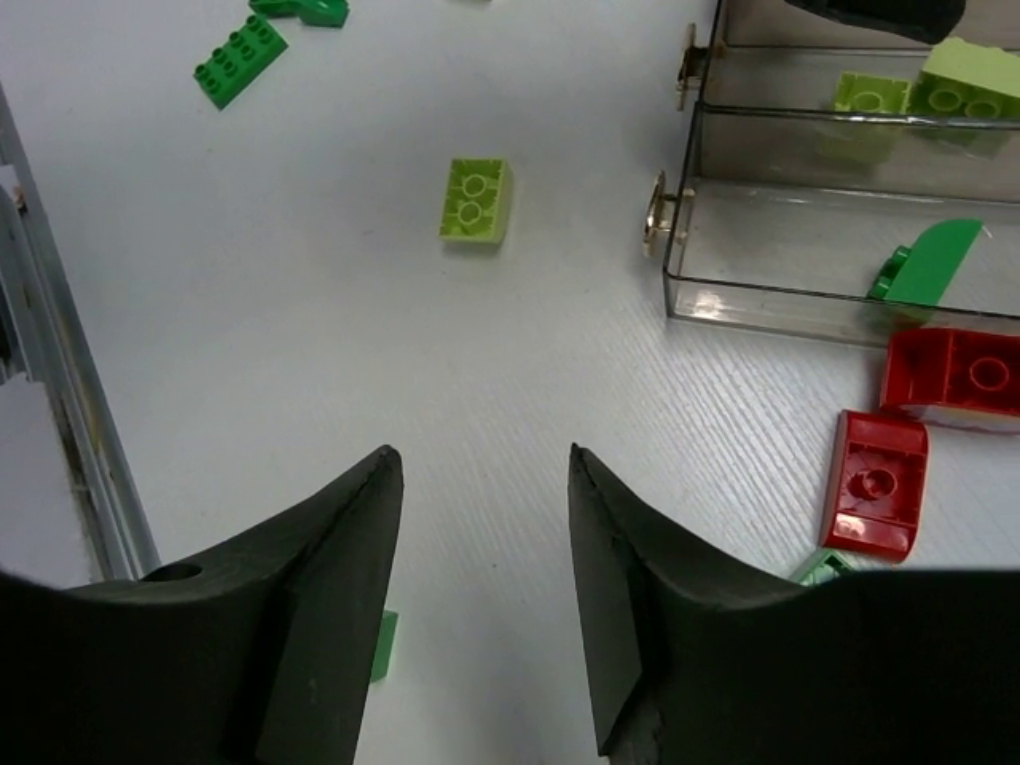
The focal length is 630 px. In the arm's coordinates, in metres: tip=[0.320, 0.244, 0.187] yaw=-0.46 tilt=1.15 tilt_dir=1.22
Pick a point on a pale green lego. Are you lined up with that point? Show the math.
Pale green lego: pixel (968, 80)
Going straight down, the gripper lands at: (578, 509)
Offset right in the picture ≈ 0.180 m
Offset up in the picture ≈ 0.181 m
Picture right, in the arm's axes = (cos(yaw), sin(yaw)) = (cos(-0.46), sin(-0.46)) = (0.896, -0.444)
Picture up, in the arm's axes = (-sin(yaw), cos(yaw)) = (0.444, 0.896)
Move = offset right × picture right + offset up × picture up = 0.180 × (0.896, -0.444) + 0.181 × (0.444, 0.896) = (0.242, 0.082) m
New position = tip + move = (0.320, 0.244) + (0.242, 0.082) = (0.562, 0.326) m
Distance to move = √(0.242² + 0.082²) = 0.256 m
Lined up (within 0.02 m)? 0.256 ≥ 0.02, so no
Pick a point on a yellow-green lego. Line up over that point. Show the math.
Yellow-green lego: pixel (480, 187)
Going straight down, the gripper lands at: (578, 509)
Offset right in the picture ≈ -0.049 m
Offset up in the picture ≈ 0.174 m
Picture right, in the arm's axes = (cos(yaw), sin(yaw)) = (cos(-0.46), sin(-0.46)) = (0.896, -0.444)
Picture up, in the arm's axes = (-sin(yaw), cos(yaw)) = (0.444, 0.896)
Move = offset right × picture right + offset up × picture up = -0.049 × (0.896, -0.444) + 0.174 × (0.444, 0.896) = (0.033, 0.178) m
New position = tip + move = (0.320, 0.244) + (0.033, 0.178) = (0.353, 0.422) m
Distance to move = √(0.033² + 0.178²) = 0.181 m
Lined up already (within 0.02 m)? 0.181 ≥ 0.02, so no
